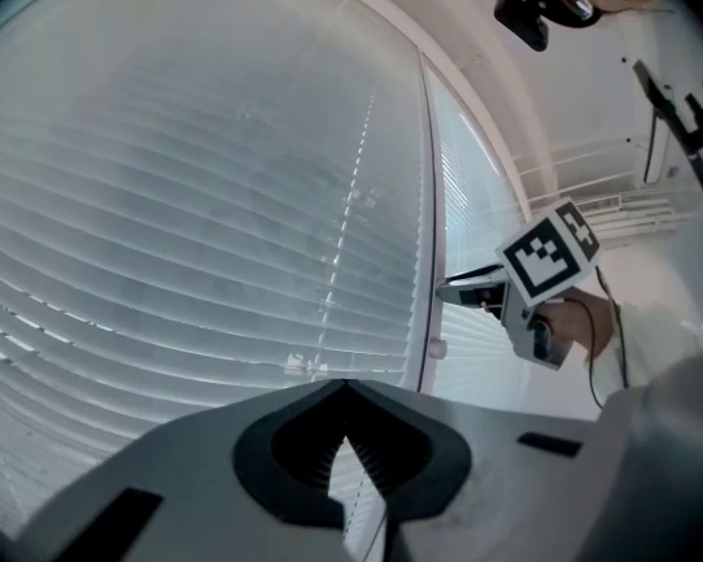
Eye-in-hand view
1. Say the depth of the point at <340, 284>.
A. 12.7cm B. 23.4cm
B. 23.4cm
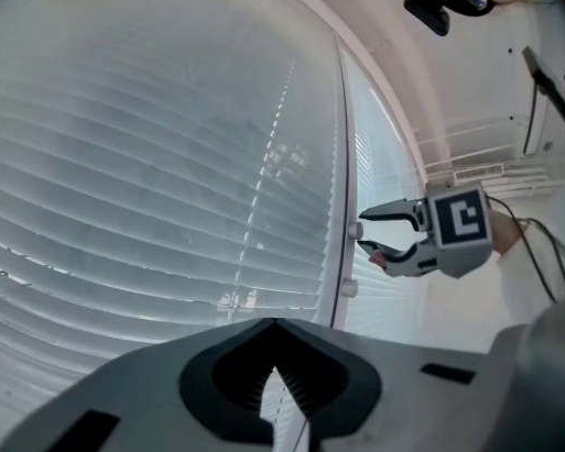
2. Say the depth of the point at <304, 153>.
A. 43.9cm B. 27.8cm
B. 27.8cm
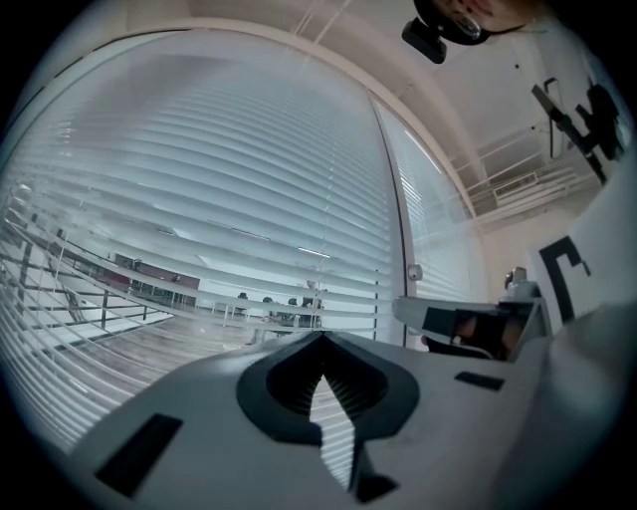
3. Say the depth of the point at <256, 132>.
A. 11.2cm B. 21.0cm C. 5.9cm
B. 21.0cm
